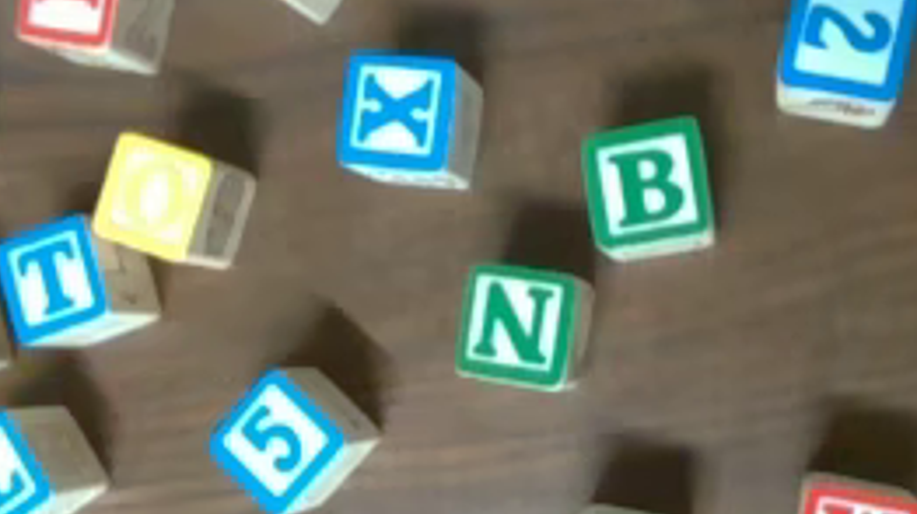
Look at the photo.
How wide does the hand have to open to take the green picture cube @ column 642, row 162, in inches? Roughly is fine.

1

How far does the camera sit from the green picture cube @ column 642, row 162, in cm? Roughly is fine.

29

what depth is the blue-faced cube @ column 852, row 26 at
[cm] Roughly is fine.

28

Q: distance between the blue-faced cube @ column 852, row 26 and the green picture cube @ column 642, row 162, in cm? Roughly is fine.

6

